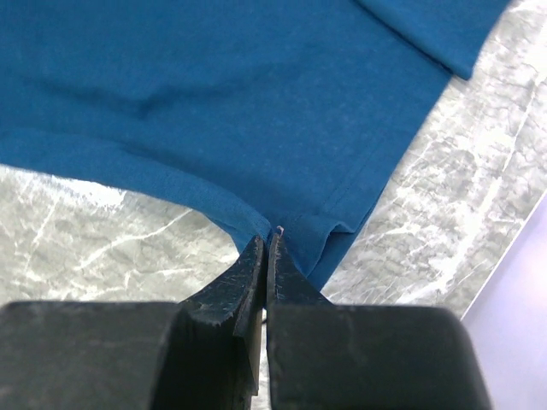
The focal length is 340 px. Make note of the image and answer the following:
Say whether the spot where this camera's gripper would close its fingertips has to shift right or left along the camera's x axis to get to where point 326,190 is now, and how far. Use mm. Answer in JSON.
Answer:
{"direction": "right", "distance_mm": 40}

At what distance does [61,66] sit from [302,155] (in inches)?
6.81

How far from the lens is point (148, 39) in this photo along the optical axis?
0.227 meters

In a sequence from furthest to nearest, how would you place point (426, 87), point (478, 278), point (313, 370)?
point (478, 278)
point (426, 87)
point (313, 370)

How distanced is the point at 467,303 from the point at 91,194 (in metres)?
0.302

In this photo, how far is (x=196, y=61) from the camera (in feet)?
0.759

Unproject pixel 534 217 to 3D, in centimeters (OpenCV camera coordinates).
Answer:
(20.9, 1.2, 27.3)

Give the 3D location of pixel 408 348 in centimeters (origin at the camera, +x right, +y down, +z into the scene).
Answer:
(1.2, 1.3, 3.1)

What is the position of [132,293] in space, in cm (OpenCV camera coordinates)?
(-10.7, 6.6, 24.3)

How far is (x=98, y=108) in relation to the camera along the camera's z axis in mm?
226

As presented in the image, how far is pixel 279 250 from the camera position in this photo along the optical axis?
0.123 metres

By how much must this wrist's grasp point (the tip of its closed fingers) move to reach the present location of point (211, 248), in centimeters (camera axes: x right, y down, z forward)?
(-4.5, 1.5, 9.7)

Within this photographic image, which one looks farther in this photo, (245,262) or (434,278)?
(434,278)

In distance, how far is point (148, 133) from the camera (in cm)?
23.1

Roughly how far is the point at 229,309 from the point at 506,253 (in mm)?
281

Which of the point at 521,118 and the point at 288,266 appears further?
the point at 521,118

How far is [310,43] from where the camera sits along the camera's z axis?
239 millimetres

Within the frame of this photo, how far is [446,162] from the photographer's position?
0.260 meters

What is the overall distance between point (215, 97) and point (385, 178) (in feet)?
0.450

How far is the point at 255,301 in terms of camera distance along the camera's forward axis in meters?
0.079

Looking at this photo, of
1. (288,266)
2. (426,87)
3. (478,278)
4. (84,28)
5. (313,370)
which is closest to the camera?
(313,370)

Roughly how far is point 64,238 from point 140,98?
0.112 m

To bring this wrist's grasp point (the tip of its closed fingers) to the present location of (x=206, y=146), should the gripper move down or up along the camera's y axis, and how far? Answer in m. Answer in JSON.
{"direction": "up", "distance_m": 0.058}

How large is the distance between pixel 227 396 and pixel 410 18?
0.264 metres

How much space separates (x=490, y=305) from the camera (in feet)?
0.902

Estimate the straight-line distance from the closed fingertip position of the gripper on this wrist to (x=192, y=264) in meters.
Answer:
0.116

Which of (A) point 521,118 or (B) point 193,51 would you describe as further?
(A) point 521,118
